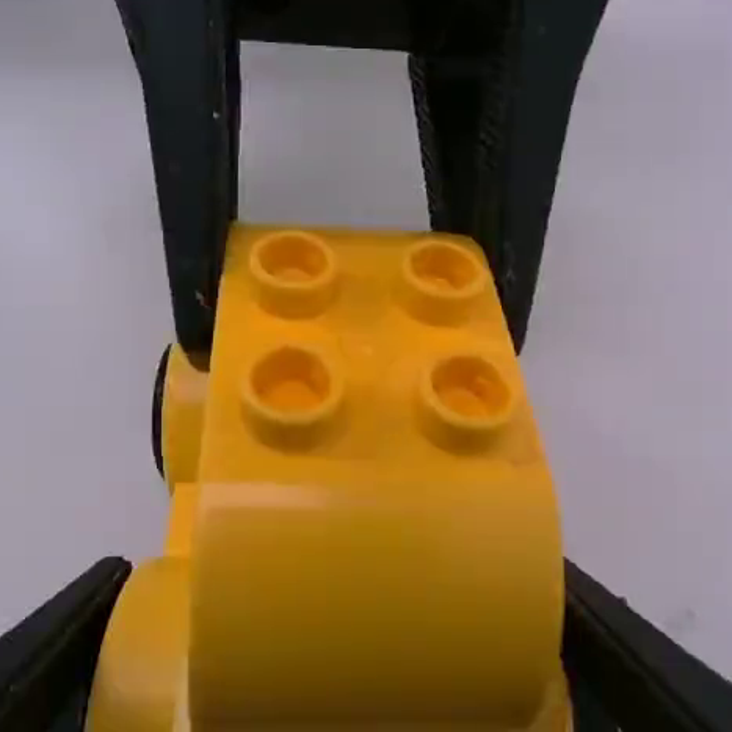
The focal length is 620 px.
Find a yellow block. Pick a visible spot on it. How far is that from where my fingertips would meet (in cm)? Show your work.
Where the fingertips would meet: at (332, 588), depth: about 9.5 cm
Yellow block: at (376, 587), depth: about 5.5 cm
Forward = object depth - fingertip depth = 5.5 - 9.5 = -4.0 cm
Right of the fingertips: about 0.4 cm
Down from the fingertips: about -1.5 cm
Total distance = sqrt(forward^2 + right^2 + down^2) = sqrt((-4.0)^2 + 0.4^2 + (-1.5)^2) = 4.3 cm
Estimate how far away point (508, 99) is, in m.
0.076
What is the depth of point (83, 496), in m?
0.122
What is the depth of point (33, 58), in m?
0.238
